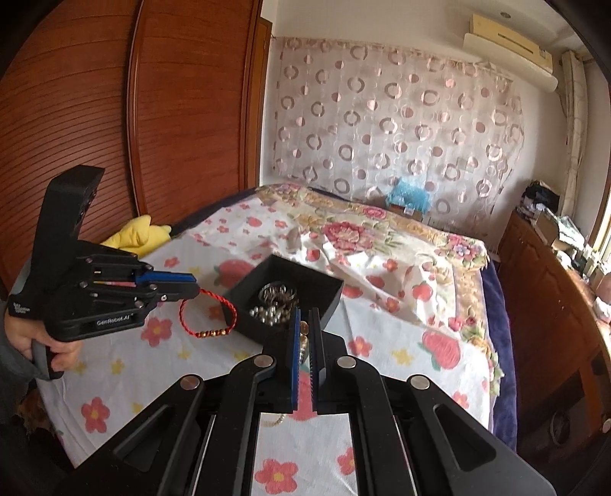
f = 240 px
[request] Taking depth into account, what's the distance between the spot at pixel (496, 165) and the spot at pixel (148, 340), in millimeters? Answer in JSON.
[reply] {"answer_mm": 2252}
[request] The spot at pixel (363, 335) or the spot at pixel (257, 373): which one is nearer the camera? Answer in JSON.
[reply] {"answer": "spot at pixel (257, 373)"}
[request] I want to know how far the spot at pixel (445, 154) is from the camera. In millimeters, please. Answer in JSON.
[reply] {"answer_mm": 1549}
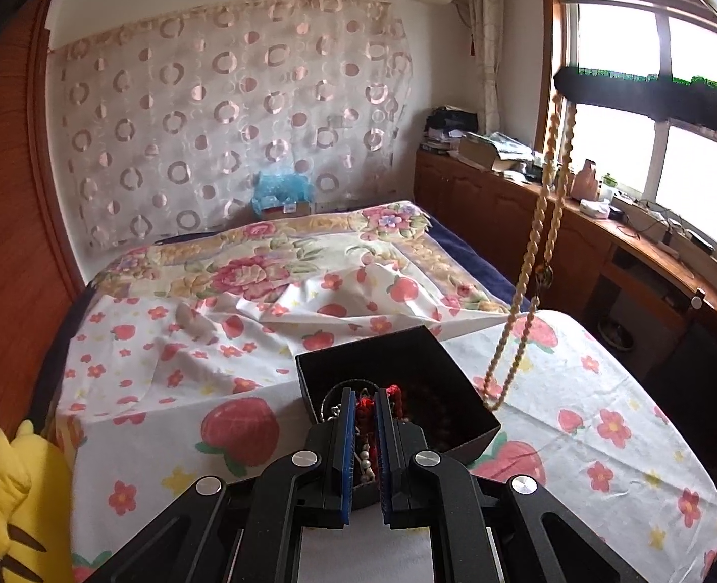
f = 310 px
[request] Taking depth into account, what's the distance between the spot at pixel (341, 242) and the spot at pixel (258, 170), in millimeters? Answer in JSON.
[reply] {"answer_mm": 1013}
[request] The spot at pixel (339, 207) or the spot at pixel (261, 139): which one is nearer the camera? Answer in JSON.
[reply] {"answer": "spot at pixel (261, 139)"}
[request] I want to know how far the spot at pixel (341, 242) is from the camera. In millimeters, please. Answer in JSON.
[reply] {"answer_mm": 1196}
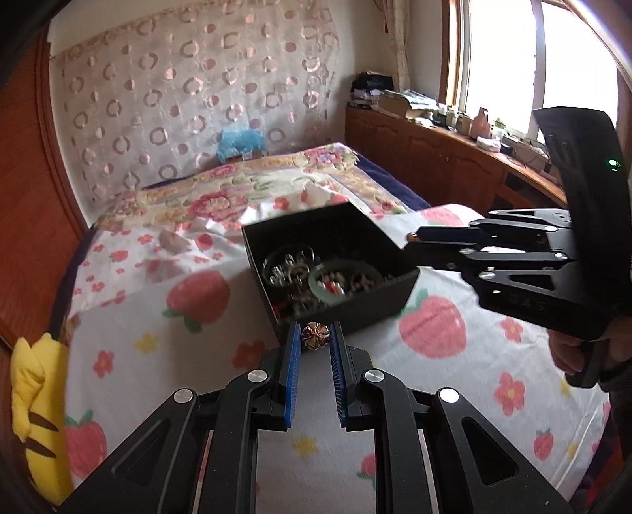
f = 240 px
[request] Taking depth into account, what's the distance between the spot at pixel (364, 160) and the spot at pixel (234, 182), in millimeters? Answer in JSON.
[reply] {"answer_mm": 712}
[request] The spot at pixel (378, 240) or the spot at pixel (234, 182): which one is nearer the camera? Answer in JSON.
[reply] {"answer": "spot at pixel (378, 240)"}
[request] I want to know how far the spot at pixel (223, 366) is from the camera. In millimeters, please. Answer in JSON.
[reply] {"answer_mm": 188}
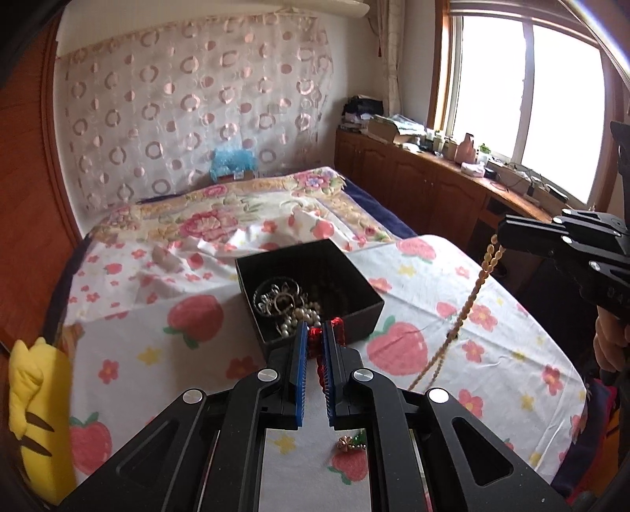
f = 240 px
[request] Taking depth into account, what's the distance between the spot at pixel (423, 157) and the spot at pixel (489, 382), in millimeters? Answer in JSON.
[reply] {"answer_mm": 1479}
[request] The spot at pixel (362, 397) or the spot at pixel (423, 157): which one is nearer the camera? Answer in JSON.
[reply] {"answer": "spot at pixel (362, 397)"}
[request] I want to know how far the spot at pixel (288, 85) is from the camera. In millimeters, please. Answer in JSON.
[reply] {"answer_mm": 1558}
